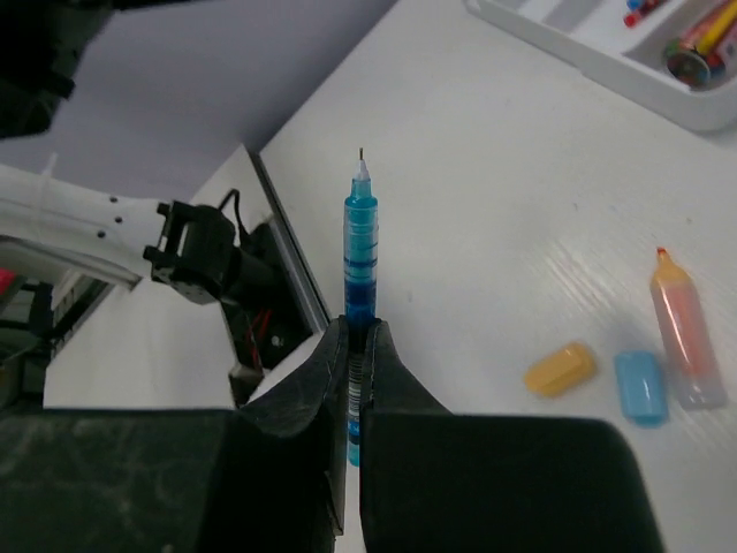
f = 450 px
Relative to the camera, the surface at <485, 404> sits at a depth of 34.0 centimetres.
The surface at <458, 31> appears at a camera distance of 51.6 centimetres.
Along the viewing axis, the surface at <536, 31> lies beyond the surface at <689, 394> by 14.9 centimetres.
